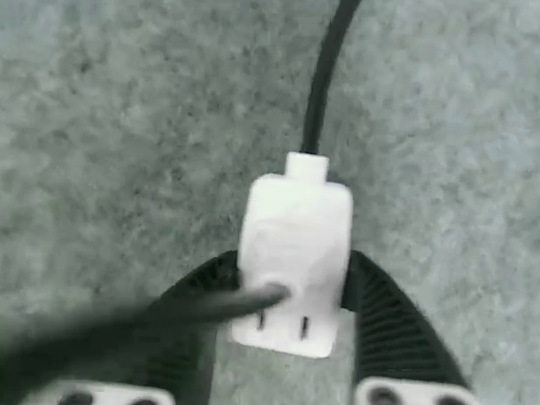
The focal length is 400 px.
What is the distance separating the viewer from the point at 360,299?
0.10m

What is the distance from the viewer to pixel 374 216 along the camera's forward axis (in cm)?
13.8

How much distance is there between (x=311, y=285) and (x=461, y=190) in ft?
0.22

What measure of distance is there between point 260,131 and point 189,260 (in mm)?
49

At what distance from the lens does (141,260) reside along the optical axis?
5.22 inches

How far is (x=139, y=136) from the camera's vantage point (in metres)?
0.13

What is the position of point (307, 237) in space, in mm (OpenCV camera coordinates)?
(11, 10, 115)

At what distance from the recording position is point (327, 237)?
0.374 ft

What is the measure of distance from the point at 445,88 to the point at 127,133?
10.6 cm

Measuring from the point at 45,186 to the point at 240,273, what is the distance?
66mm

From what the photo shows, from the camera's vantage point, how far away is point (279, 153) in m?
0.13

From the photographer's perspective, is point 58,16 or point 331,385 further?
point 331,385

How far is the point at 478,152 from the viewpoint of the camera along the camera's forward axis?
0.14 meters

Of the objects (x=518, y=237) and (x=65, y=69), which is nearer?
(x=65, y=69)

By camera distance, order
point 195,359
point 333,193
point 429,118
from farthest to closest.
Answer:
point 429,118
point 333,193
point 195,359

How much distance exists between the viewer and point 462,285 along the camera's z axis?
5.65 inches

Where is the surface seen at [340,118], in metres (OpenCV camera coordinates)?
(0.024, -0.028, 0.133)
